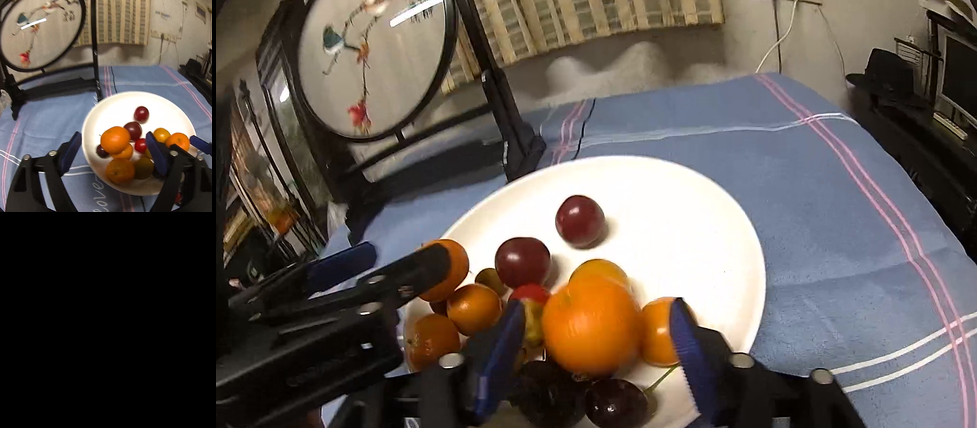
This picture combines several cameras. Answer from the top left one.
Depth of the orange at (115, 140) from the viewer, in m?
0.136
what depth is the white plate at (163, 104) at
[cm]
24.5
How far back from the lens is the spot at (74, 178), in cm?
14.2
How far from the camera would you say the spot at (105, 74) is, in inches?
16.8
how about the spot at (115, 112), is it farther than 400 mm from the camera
No
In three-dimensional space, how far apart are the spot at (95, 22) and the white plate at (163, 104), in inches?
11.6
